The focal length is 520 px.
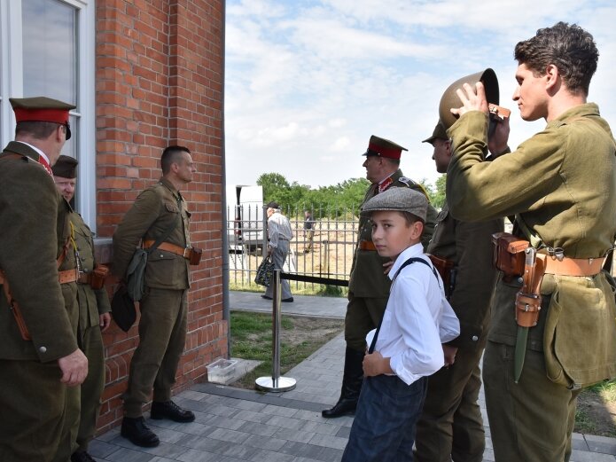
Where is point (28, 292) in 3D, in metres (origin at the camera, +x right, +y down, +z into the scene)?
(-1.19, 0.26, 2.19)

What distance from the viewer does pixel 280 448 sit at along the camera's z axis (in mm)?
3617

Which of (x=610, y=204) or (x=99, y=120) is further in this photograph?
(x=99, y=120)

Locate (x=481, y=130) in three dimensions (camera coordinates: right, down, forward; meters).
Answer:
(0.68, -0.39, 2.03)

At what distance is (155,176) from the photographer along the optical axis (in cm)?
429

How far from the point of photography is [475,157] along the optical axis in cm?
199

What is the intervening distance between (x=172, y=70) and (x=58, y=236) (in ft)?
7.77

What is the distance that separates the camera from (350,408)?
4269 mm

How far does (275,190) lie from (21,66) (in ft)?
159

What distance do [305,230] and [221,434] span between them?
27.2 ft

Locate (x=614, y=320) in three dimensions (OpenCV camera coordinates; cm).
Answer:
(123, 36, 208)

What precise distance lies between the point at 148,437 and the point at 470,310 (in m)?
2.40

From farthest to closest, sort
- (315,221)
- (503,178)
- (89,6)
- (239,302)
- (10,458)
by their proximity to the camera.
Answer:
(315,221) → (239,302) → (89,6) → (10,458) → (503,178)

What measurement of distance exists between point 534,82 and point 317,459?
2680 mm

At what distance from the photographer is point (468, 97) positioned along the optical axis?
2.15 metres

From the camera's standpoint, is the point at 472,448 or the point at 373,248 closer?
the point at 472,448

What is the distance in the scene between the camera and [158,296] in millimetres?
3803

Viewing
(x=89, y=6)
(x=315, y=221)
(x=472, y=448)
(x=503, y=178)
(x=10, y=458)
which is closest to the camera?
(x=503, y=178)

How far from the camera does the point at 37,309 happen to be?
2205 millimetres

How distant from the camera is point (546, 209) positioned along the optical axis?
6.50ft

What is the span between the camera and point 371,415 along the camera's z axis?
89.4 inches

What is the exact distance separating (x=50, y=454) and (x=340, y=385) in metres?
3.11

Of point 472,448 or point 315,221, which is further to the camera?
point 315,221
